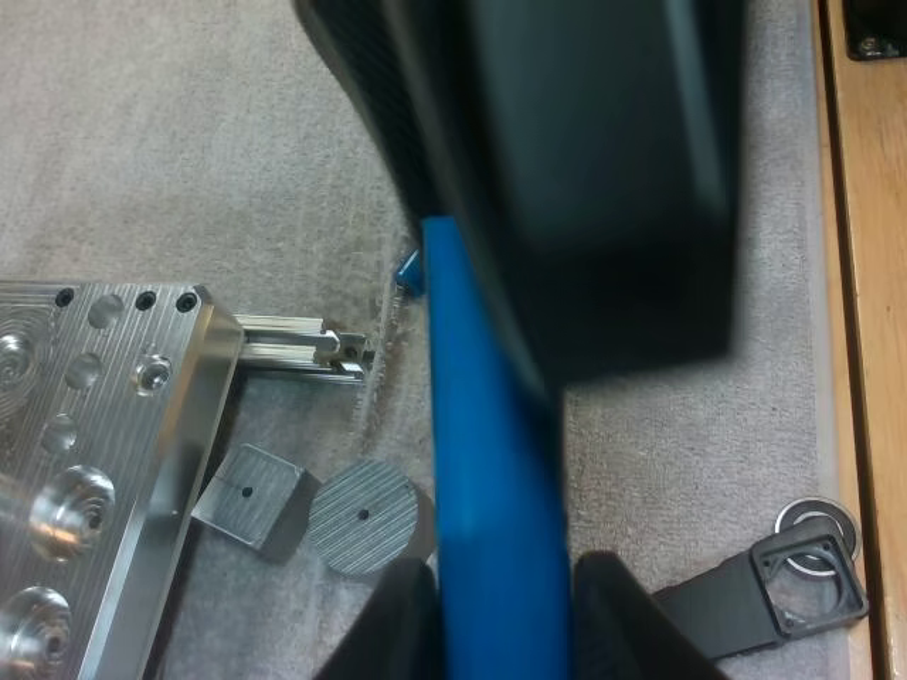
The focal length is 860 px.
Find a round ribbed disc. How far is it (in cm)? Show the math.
Position in the image: (363, 516)
Opposite edges: (318, 549), (412, 486)
Size in the image = √((412 − 318)² + (549 − 486)²) = 113 px
True size ≈ 4.8 cm
Distance = focal length × true size ÷ size in the image = 860 × 4.8 ÷ 113 = 36.5 cm
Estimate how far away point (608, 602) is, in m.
0.083
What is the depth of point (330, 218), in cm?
47.6
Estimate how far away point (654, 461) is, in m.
0.374
